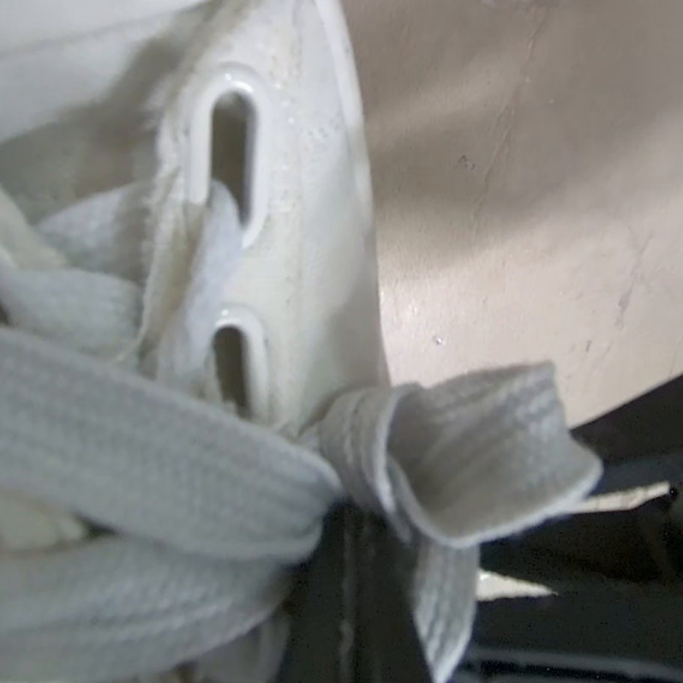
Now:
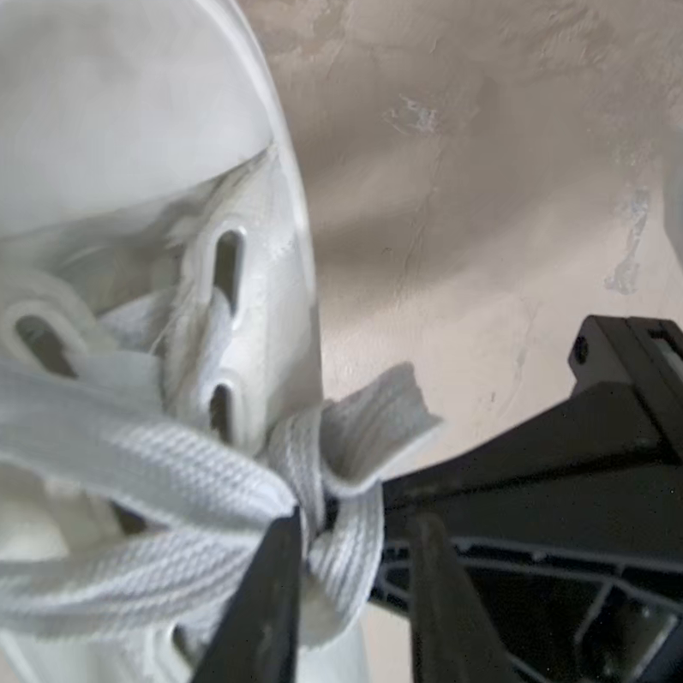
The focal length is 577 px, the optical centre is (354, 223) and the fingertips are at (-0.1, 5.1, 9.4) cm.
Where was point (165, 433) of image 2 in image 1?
[149, 404]
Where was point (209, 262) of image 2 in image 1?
[202, 139]
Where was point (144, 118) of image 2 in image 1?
out of view
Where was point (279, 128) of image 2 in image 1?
out of view
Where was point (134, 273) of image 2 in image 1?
[103, 166]
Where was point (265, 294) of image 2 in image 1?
[293, 194]
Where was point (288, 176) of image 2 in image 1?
[326, 19]
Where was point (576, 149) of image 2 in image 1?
out of view
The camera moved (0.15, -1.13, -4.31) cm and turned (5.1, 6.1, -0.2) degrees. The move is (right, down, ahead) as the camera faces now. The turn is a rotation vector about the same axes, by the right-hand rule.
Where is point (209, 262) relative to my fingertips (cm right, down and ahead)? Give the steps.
Match in image 1: (202, 139)
Lens distortion: small
Without the rotation = (202, 139) rotated by (-5.1, -6.1, 0.2) degrees = (136, 188)
Disparity in y = 188 - 262 = -74 px
Pixels from centre = 188 - 223 = -35 px
Depth = (focal length * move down - pixels from centre * move ahead) / disparity = (577 * (-1.13) - (-35) * (-4.31)) / (-74) = (-652.01 - 150.85) / (-74) = -802.86 / (-74) = 10.8 cm
Right of the camera = (x - centre x) * depth / focal length = (209 - 354) * 10.8 / 577 = -2.7 cm
Down from the camera = (y - centre y) * depth / focal length = (262 - 223) * 10.8 / 577 = 0.7 cm
From the fingertips = (right, down, depth) - fingertips = (-2.7, 0.7, 10.8) - (-0.1, 5.1, 9.4) = (-2.6, -4.4, 1.4) cm
Between the fingers? no
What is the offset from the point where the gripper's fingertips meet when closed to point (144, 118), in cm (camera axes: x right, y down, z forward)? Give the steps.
Match in image 1: out of view, so can't triangulate
Estimated depth: about 10.3 cm
Right of the camera: about -3.7 cm
Down from the camera: about -1.7 cm
From the fingertips = (right, down, depth) - fingertips = (-3.7, -1.7, 10.3) - (-0.1, 5.1, 9.4) = (-3.6, -6.8, 0.9) cm
Between the fingers? no
